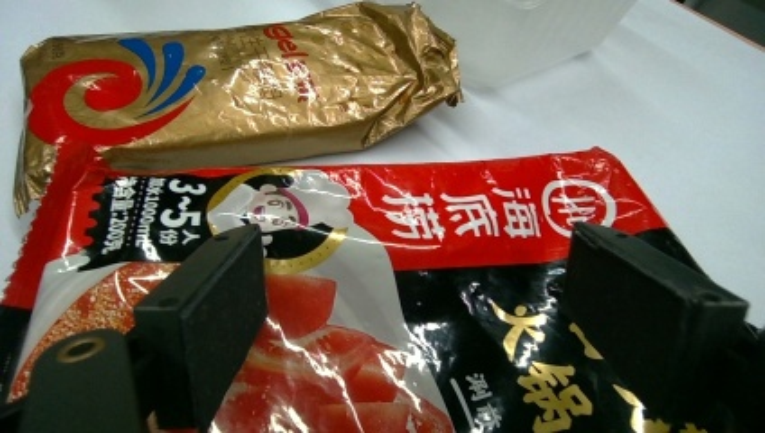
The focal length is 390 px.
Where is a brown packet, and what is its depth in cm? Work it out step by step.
Pixel: (264, 94)
Edges: (26, 127), (454, 48)
Apparent span = √((454 − 26)² + (127 − 48)²) = 435 px
Actual span ≈ 17.3 cm
Distance from the camera = focal length × actual span / apparent span = 390 × 17.3 / 435 = 15.5 cm
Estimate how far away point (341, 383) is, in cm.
9.8
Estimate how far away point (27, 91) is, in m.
0.14
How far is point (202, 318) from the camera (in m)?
0.06
